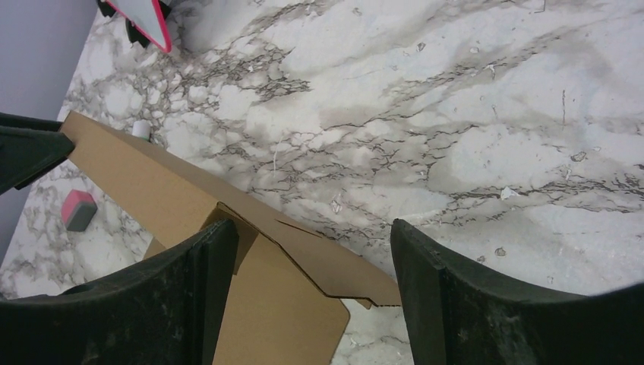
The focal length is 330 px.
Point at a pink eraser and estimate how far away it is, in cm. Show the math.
Pixel: (79, 205)
Edge pixels: (66, 228), (87, 193)
Span in pixels = √((87 - 66)² + (228 - 193)²) = 41 px
Actual span ≈ 5.3 cm
Depth = focal length · actual span / span in pixels = 330 · 5.3 / 41 = 42.7 cm
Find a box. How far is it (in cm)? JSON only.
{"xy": [269, 306], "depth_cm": 27.5}
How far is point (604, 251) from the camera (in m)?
0.178
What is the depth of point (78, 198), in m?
0.446
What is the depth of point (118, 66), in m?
0.519
